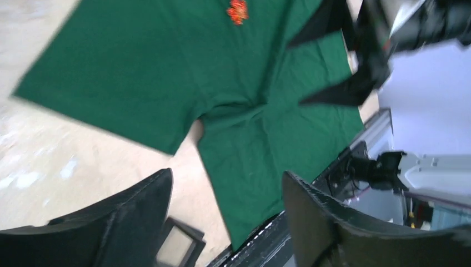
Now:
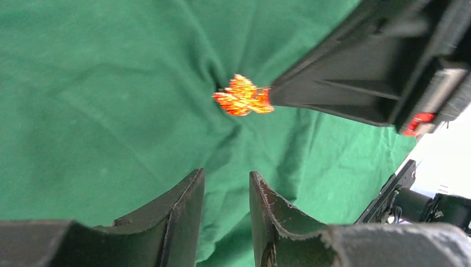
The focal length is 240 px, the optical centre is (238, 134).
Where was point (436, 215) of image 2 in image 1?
[377, 166]
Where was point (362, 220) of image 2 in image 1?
[325, 175]
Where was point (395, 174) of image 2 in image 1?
[349, 147]
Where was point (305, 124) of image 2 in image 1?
[273, 67]
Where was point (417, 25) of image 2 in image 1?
out of view
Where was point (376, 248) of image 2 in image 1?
on the gripper
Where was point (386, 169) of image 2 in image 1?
[340, 138]
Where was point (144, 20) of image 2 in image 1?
out of view
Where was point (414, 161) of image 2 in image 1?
[364, 141]
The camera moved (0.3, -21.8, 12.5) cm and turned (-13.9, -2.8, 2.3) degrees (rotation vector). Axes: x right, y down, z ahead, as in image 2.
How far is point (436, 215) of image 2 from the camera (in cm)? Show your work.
Match in image 1: (377, 166)
Lens distortion: small
Corrected for the turn = (377, 166) rotated by (13.9, 2.8, -2.3) degrees = (393, 102)
Shift in y = 102 - 215 = -113 px
Pixels from centre = 102 - 134 = -32 px
Depth = (focal length * move down - pixels from centre * move ahead) / shift = (240 * (-21.8) - (-32) * 12.5) / (-113) = (-5232 - (-400)) / (-113) = -4832 / (-113) = 42.8 cm
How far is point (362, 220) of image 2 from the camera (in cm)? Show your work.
Match in image 1: (325, 175)
Lens distortion: small
Corrected for the turn = (325, 175) rotated by (13.9, 2.8, -2.3) degrees = (338, 113)
Shift in y = 113 - 220 = -107 px
Pixels from centre = 113 - 134 = -21 px
Depth = (focal length * move down - pixels from centre * move ahead) / shift = (240 * (-21.8) - (-21) * 12.5) / (-107) = (-5232 - (-262.5)) / (-107) = -4969.5 / (-107) = 46.4 cm
